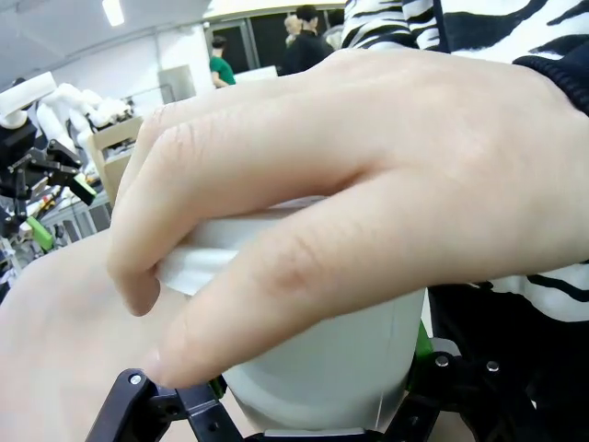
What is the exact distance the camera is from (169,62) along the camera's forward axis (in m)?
5.280

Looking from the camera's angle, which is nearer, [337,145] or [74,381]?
[337,145]

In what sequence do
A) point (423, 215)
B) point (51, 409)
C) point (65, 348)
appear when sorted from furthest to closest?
point (65, 348) > point (51, 409) > point (423, 215)

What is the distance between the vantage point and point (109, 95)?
5.038 m

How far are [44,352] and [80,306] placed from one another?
10.2 centimetres

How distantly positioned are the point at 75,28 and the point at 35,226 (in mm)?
4748

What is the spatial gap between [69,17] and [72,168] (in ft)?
13.442

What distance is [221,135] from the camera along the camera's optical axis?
65 mm

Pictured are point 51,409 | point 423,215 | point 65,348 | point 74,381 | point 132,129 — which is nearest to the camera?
point 423,215

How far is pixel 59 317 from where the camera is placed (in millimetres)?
408

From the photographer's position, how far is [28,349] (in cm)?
34.3

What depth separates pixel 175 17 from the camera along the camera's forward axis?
15.129ft

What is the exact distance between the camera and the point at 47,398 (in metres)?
0.261

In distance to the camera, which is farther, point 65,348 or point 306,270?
point 65,348

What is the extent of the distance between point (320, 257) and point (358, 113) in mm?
29

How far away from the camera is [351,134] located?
61mm

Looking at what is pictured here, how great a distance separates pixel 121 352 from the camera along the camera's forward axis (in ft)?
1.063

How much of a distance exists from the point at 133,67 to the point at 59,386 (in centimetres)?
625.2

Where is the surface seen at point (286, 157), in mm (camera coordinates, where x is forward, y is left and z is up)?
(63, 1, 14)

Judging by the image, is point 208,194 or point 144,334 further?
point 144,334

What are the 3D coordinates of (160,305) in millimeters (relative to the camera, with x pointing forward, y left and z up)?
(394, 169, -96)

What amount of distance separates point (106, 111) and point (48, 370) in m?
1.934

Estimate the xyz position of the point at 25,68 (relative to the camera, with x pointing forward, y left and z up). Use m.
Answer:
(3.682, 4.368, 2.608)
